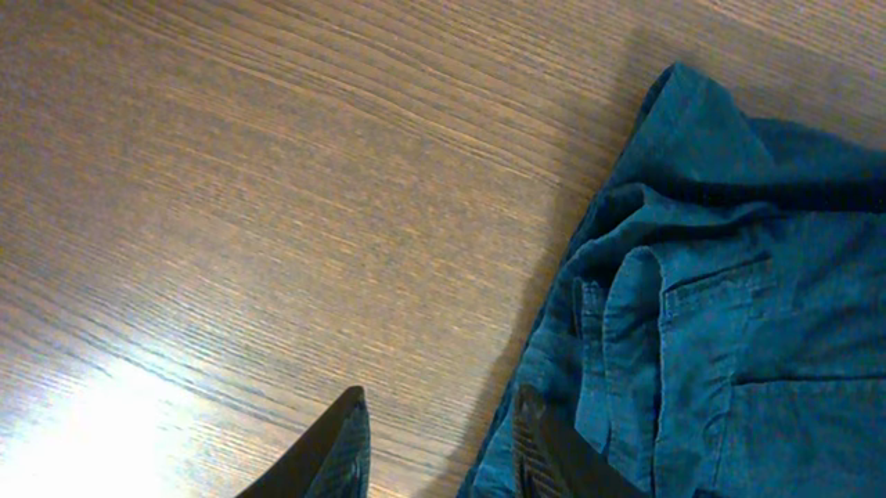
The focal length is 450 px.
Prompt: Is the target, the navy cloth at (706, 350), left or right of where the fingers are? Reply in plain English.
Response: Confirmed: right.

Prompt: How far ahead of the fingertips, along the approach axis, is the navy cloth? A rough figure will do. Reply in plain English.
Response: 0.10 m.

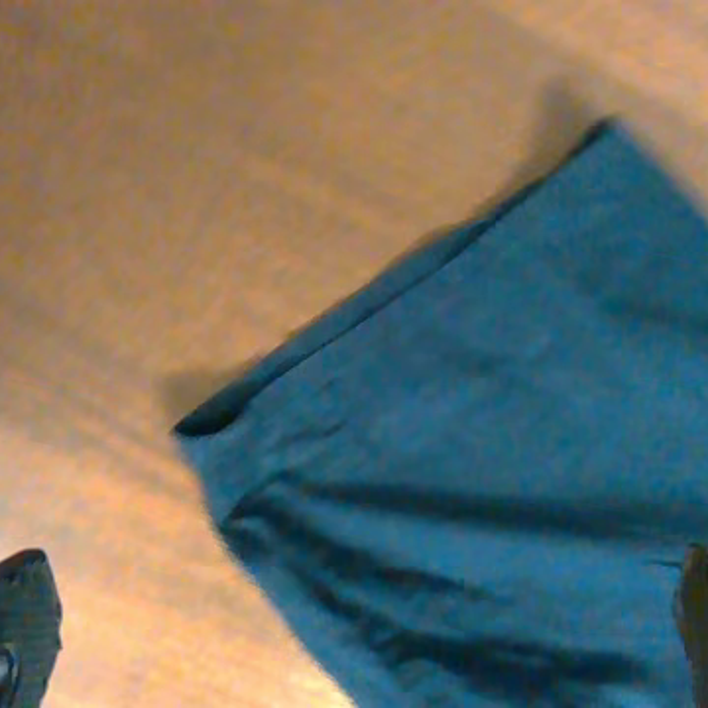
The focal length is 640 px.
Prompt: Is the target, the navy cloth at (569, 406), left or right of where the fingers are? Reply in plain English.
Response: Confirmed: right.

Prompt: How far ahead of the fingertips, along the approach axis, is the navy cloth? A rough figure will do. Reply in plain English.
Response: 0.20 m.

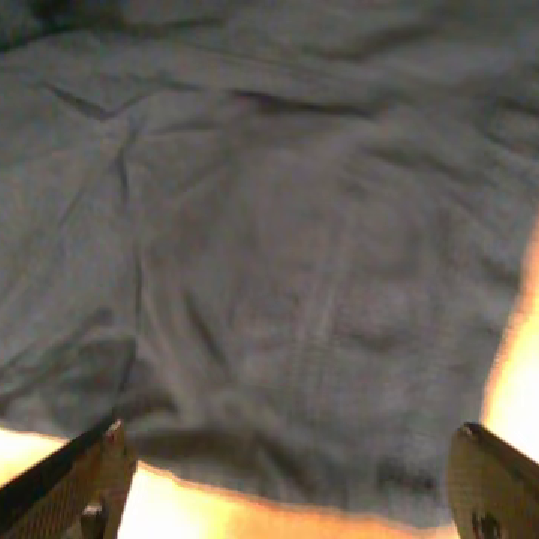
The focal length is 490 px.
Prompt: Is the target, the navy cloth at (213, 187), left or right of where the fingers are? Reply in plain English.
Response: Confirmed: left.

Prompt: How far ahead of the fingertips, along the approach axis, is the navy cloth? A rough figure will do. Reply in plain English.
Response: 0.23 m.

